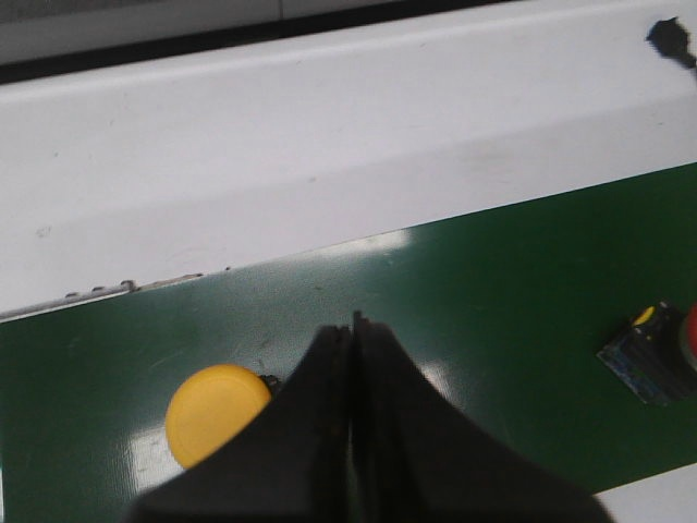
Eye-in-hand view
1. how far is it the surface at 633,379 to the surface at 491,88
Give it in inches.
about 8.9 inches
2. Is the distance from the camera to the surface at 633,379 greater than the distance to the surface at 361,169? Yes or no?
no
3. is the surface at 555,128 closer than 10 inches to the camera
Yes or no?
no
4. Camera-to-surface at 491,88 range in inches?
about 15.6 inches
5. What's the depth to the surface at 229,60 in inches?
about 15.8 inches
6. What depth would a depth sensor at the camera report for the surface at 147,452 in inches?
about 9.9 inches
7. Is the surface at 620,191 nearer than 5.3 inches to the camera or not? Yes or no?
no
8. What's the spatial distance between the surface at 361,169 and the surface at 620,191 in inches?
about 6.4 inches
